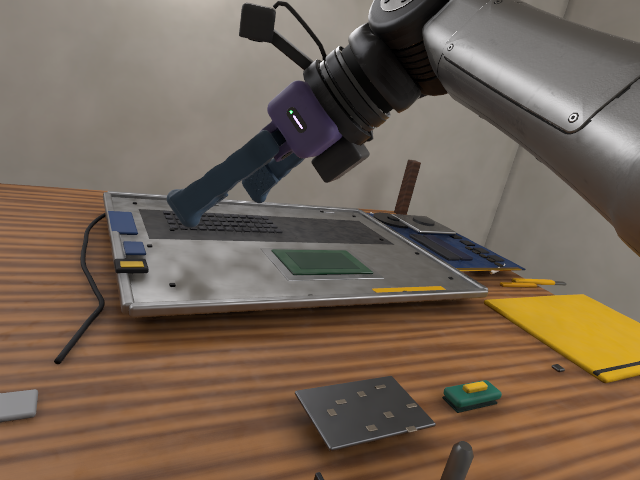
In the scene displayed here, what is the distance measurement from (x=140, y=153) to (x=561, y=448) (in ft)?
5.990

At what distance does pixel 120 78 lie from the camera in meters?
1.803

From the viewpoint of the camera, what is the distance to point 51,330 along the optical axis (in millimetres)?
881

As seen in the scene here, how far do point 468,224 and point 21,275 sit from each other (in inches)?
104.03

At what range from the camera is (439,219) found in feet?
9.542

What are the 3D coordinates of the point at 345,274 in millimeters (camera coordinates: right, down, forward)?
(74, 100, 1299)

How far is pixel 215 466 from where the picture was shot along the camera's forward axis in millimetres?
662

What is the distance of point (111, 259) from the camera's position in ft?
4.007

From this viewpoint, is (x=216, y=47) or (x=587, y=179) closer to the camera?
(x=587, y=179)

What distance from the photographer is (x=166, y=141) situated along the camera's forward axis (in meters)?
1.973

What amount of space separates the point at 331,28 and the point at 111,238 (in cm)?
149.3

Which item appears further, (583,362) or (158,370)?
(583,362)

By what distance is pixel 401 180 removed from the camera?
264.6 centimetres

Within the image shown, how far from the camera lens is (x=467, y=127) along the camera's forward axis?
2.719m

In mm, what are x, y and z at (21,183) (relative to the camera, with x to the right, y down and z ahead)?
(-1195, -226, 1787)

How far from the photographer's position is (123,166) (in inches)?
76.09

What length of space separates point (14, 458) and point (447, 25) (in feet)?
2.408

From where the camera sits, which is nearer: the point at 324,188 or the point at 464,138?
the point at 324,188

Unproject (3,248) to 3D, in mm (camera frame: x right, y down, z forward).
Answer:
(-818, 22, 1154)

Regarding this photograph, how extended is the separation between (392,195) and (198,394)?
2.044 metres

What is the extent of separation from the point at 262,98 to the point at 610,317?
167.0cm

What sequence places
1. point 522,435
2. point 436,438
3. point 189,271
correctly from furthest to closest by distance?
point 189,271, point 522,435, point 436,438

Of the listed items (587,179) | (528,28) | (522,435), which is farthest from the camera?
(522,435)
